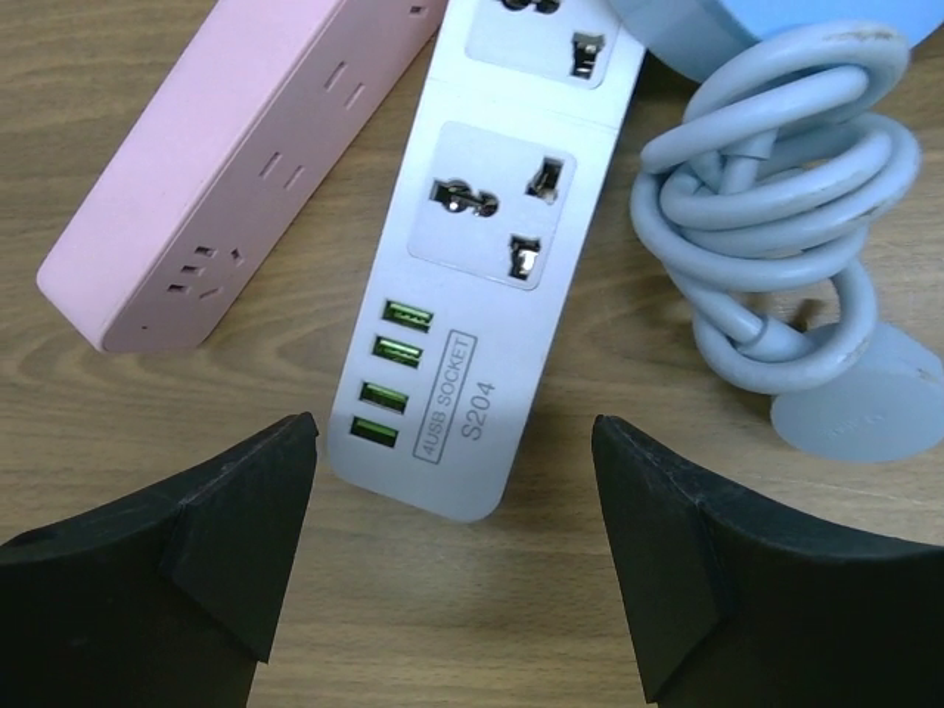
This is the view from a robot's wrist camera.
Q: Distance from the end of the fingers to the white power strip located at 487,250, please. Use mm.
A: 45 millimeters
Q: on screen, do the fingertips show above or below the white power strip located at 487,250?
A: Below
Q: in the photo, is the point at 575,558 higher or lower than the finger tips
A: Lower
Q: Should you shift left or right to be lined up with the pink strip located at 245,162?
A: Left
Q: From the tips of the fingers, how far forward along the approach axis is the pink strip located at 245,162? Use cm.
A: 4.5 centimeters
